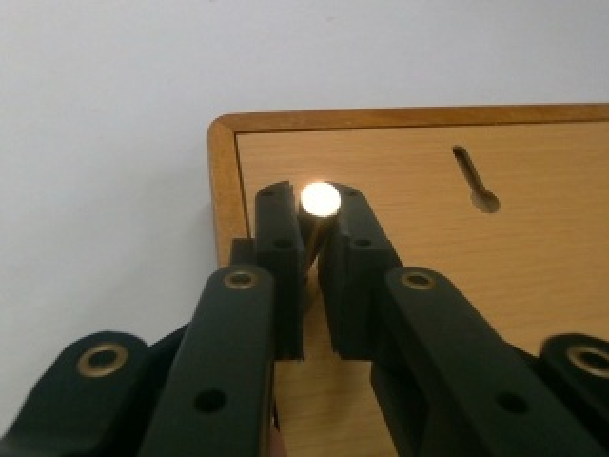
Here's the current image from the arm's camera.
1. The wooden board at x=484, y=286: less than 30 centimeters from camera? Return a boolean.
True
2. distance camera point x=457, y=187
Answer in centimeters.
Roughly 14.6 centimeters
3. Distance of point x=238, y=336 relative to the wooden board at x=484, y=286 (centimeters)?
Roughly 8.8 centimeters
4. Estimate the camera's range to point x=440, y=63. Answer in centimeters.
Roughly 21.2 centimeters
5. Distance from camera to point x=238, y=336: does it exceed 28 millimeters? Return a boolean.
True
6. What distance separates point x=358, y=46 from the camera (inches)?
Roughly 8.5 inches
